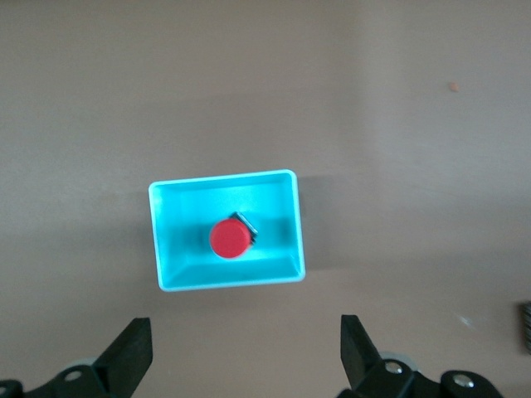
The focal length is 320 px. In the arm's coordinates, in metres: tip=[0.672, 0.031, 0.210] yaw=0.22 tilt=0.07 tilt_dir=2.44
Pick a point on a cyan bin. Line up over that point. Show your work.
Cyan bin: at (166, 249)
Where the gripper would land: (267, 247)
Offset right in the picture ~ -0.102 m
Offset up in the picture ~ 0.011 m
Picture right, in the arm's axes = (cos(yaw), sin(yaw)) = (cos(0.22), sin(0.22)) = (0.976, 0.218)
Picture up, in the arm's axes = (-sin(yaw), cos(yaw)) = (-0.218, 0.976)
Move = offset right * picture right + offset up * picture up = -0.102 * (0.976, 0.218) + 0.011 * (-0.218, 0.976) = (-0.102, -0.011) m
Target = tip + move = (0.672, 0.031) + (-0.102, -0.011) = (0.570, 0.020) m
Length of the move = sqrt((-0.102)**2 + (-0.011)**2) = 0.103 m
Lined up before moving (within 0.02 m)? 0.103 >= 0.02, so no
